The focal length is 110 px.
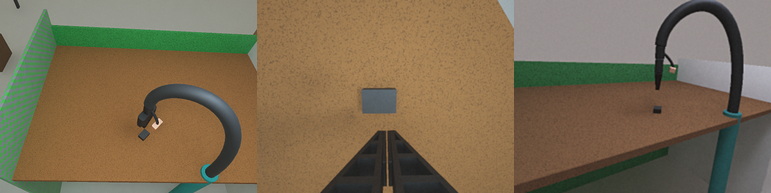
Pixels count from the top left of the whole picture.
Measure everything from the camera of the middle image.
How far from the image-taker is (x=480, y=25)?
0.187 meters

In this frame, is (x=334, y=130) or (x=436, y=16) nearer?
(x=436, y=16)

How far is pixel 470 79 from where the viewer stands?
20.6 centimetres

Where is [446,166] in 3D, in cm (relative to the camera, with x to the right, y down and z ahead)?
(13.2, 15.1, 24.5)

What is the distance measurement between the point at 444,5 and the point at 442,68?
3.79 inches

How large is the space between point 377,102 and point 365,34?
11.2cm

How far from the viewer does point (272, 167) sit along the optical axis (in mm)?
231

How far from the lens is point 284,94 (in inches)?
7.92

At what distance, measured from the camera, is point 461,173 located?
0.250 m

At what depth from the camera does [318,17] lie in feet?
0.582

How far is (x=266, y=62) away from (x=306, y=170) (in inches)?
8.60

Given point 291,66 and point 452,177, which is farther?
point 452,177

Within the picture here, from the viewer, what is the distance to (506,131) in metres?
0.231

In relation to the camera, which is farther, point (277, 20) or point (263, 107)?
point (263, 107)

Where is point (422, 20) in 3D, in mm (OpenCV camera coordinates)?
(61, -123, 183)

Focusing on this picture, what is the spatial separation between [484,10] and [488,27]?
2.8 centimetres

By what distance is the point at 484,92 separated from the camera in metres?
0.212
